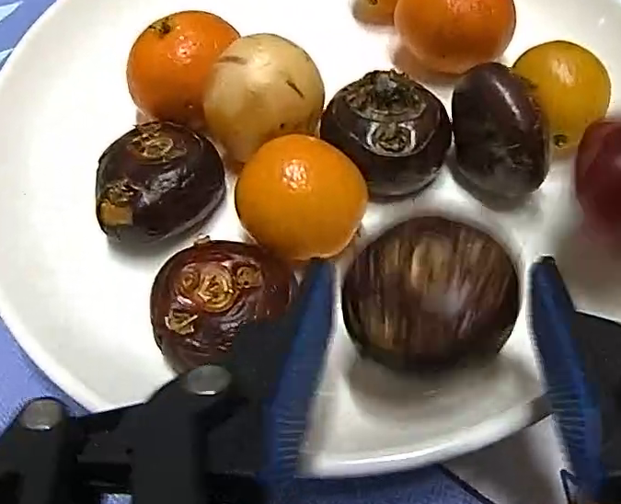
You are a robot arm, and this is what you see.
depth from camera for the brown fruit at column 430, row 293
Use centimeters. 11.0 cm
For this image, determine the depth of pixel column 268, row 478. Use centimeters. 7.3 cm
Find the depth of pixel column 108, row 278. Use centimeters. 17.4 cm
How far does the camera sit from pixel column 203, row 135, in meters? 0.190 m
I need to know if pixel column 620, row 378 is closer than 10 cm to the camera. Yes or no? Yes
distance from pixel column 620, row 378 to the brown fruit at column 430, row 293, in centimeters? 4.2 cm
